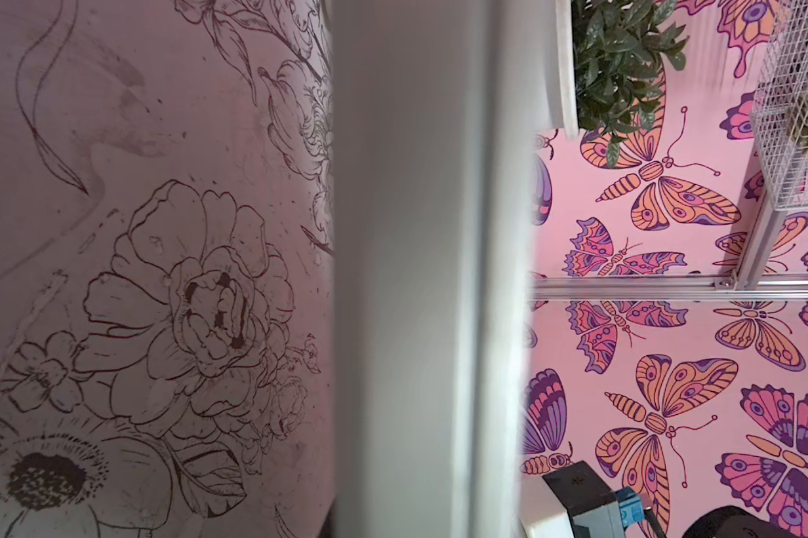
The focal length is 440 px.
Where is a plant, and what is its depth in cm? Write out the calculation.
Location: (620, 42)
Opposite edges: (574, 54), (682, 49)
Span in the image = sqrt((682 - 574)^2 + (54 - 49)^2) = 108 px
Physical span: about 7.8 cm
Distance from the camera = focal length * physical span / span in the image = 440 * 7.8 / 108 = 31.8 cm
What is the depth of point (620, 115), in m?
0.374
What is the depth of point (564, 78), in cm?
33.6
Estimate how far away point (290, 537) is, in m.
0.232
